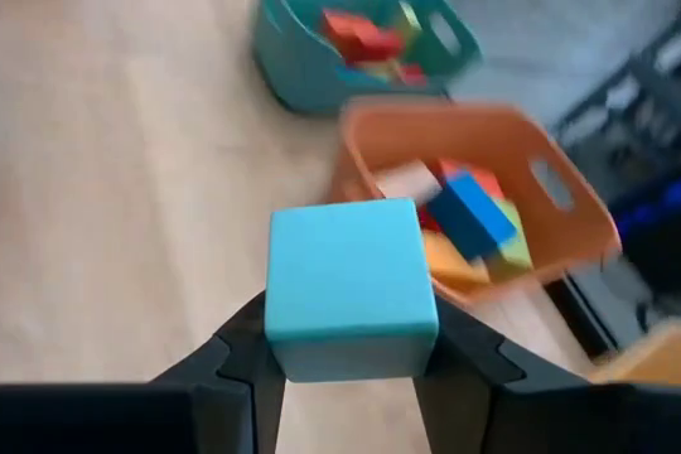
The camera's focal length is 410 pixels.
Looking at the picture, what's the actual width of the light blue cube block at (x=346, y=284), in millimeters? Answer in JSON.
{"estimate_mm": 32}

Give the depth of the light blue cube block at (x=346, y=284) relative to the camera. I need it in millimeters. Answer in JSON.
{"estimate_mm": 80}

